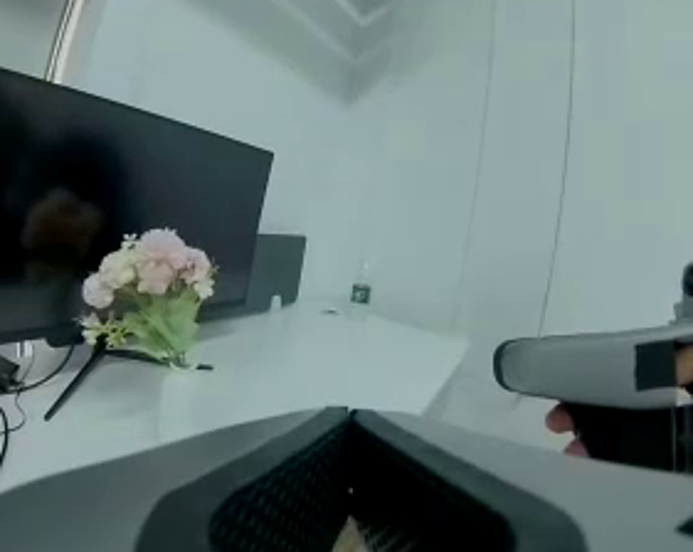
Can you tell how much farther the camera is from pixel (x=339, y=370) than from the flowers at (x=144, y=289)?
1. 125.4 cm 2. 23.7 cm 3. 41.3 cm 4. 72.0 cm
3.

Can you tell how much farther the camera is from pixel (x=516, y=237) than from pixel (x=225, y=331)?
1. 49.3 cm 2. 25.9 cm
2.

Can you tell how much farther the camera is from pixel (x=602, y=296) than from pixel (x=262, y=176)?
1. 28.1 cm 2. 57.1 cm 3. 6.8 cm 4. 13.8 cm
1.

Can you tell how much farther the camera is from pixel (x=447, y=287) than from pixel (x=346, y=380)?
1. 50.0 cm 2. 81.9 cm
1.

